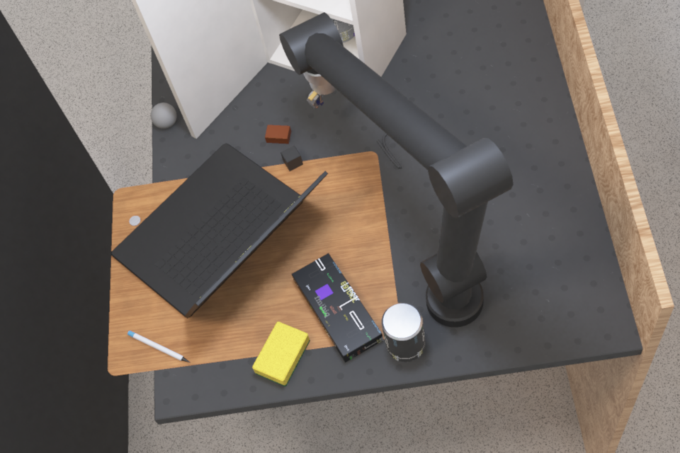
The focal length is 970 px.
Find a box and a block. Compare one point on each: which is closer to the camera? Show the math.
Box: pixel (337, 307), depth ≈ 185.3 cm
Block: pixel (278, 134), depth ≈ 208.8 cm
Compare the depths: 185.3 < 208.8
Answer: box
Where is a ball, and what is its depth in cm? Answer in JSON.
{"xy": [163, 115], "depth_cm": 211.5}
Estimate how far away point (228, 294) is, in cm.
193.3
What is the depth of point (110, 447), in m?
2.60
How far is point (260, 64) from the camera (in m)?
2.19
